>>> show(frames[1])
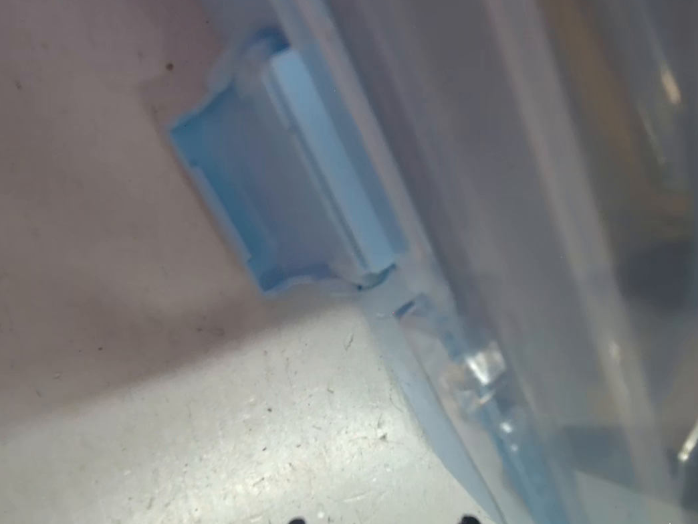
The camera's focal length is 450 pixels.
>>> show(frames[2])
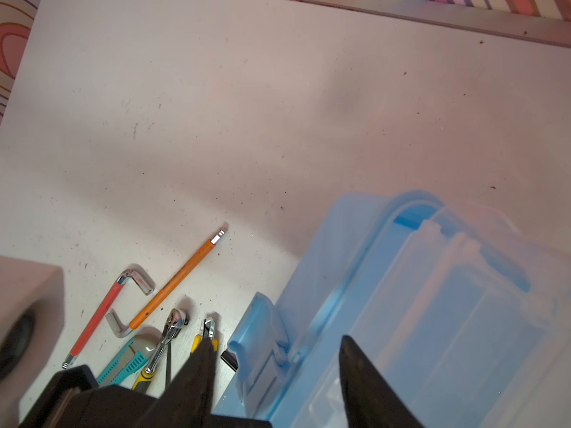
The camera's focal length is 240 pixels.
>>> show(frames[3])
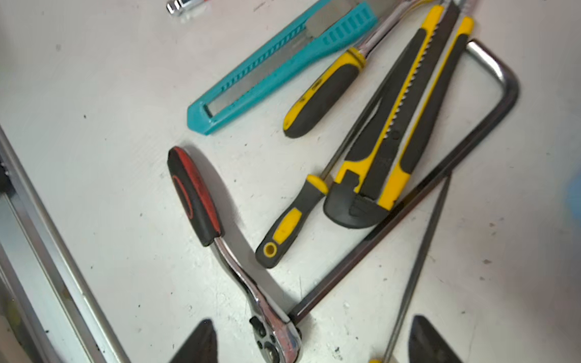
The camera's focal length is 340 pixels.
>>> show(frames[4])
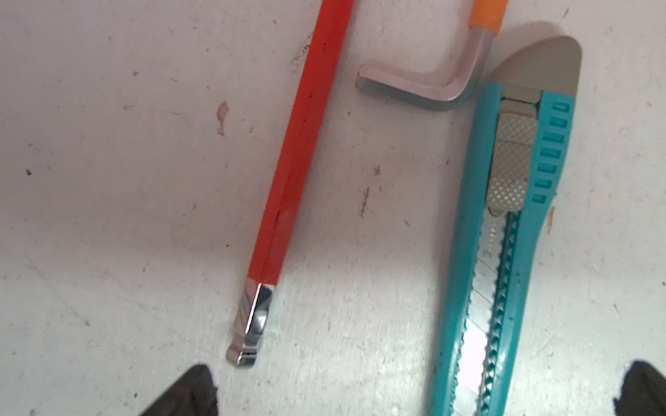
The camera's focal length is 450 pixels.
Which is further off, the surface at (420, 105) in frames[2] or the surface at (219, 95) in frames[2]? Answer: surface at (219, 95) in frames[2]
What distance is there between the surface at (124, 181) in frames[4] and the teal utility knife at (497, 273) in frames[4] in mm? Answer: 131
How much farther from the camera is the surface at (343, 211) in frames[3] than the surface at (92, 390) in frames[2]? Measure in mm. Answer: 100
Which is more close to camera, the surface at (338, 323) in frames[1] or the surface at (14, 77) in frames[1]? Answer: surface at (14, 77) in frames[1]
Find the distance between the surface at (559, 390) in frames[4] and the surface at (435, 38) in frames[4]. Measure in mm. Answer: 130
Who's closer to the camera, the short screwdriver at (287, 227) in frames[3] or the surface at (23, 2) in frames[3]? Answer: short screwdriver at (287, 227) in frames[3]
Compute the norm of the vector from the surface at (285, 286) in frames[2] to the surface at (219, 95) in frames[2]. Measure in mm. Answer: 238
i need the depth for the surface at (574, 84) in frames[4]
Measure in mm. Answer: 140
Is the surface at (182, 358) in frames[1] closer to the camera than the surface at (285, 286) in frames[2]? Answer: Yes.
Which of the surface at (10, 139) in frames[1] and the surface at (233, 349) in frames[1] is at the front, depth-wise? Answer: surface at (10, 139) in frames[1]
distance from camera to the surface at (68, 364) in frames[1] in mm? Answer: 122
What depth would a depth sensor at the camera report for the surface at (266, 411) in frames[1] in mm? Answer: 141
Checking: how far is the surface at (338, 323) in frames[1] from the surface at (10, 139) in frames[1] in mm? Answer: 94
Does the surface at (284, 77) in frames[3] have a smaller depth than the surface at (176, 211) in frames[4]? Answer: No.
